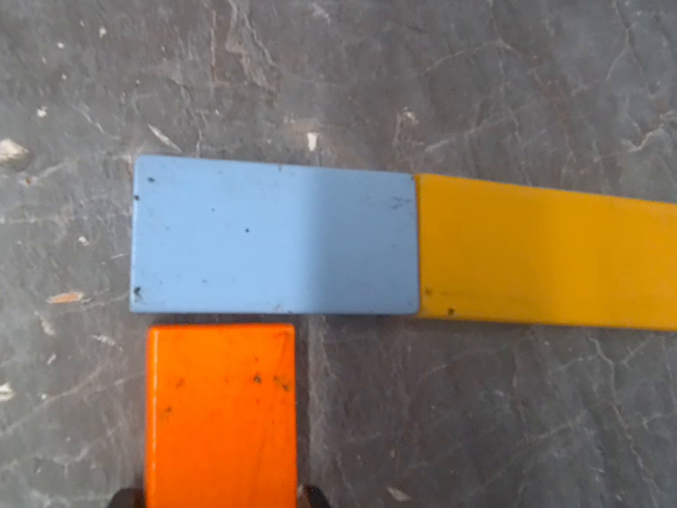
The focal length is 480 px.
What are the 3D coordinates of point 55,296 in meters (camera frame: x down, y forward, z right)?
(0.008, 0.089, -0.059)

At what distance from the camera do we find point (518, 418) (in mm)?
135

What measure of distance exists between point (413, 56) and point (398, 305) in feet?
0.210

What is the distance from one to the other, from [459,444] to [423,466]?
0.011 metres

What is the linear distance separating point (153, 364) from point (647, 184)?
5.75 inches

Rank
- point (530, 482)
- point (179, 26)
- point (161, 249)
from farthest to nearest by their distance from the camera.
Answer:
point (530, 482) → point (179, 26) → point (161, 249)

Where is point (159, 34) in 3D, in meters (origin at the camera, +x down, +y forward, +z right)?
(-0.047, 0.105, -0.041)

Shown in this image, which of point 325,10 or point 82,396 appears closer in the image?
point 82,396

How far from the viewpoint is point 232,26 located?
0.370 feet

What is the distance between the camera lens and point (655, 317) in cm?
13.5

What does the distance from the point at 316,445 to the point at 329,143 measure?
6.6 centimetres

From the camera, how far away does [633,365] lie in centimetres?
15.2

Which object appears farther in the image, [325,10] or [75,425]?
[325,10]

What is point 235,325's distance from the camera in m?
0.093

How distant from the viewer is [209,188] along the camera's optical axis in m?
0.092

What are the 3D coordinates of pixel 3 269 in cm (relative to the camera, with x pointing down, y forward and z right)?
(0.3, 8.5, -6.8)

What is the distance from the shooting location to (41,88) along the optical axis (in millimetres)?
92

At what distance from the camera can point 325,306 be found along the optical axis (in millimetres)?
99

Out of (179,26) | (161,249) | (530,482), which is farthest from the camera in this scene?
(530,482)

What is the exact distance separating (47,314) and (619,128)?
160 millimetres

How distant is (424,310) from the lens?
0.357 ft

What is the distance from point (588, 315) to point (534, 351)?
0.018 metres

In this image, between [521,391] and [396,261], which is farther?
[521,391]
